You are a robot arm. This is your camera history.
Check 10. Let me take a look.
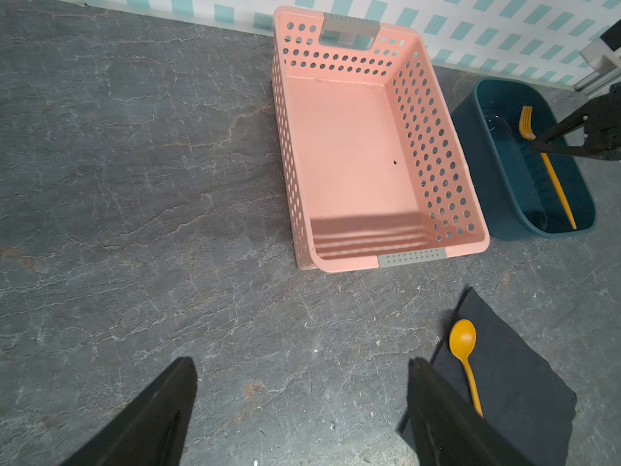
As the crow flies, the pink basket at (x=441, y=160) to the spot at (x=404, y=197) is 0.064 metres.
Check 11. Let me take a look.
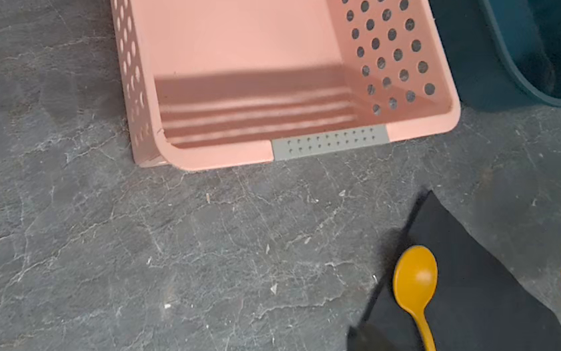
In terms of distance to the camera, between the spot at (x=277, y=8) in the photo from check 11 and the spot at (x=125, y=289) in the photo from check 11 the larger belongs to the spot at (x=277, y=8) in the photo from check 11.
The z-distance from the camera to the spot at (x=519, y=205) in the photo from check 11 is 0.472 metres.
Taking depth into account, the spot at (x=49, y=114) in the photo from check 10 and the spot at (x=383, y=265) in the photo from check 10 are 0.387 metres apart.
